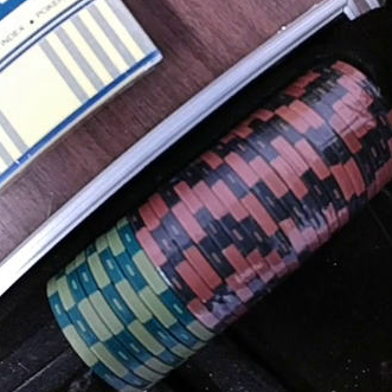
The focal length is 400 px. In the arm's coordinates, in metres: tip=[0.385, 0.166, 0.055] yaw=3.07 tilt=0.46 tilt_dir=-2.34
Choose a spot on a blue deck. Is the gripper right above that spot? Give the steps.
Blue deck: pixel (1, 30)
Where the gripper would land: (215, 325)
Error right in the image: about -0.060 m
Error up in the image: about 0.091 m
Image right, in the arm's axes = (cos(yaw), sin(yaw)) = (cos(3.07), sin(3.07)) = (-0.997, 0.072)
Image up, in the arm's axes = (-sin(yaw), cos(yaw)) = (-0.072, -0.997)
Move = error right * image right + error up * image up = -0.060 * (-0.997, 0.072) + 0.091 * (-0.072, -0.997) = (0.053, -0.095) m
Target = tip + move = (0.385, 0.166) + (0.053, -0.095) = (0.438, 0.071) m
Distance to move = sqrt(0.053^2 + (-0.095)^2) = 0.109 m
Lined up (within 0.02 m)? 0.109 >= 0.02, so no
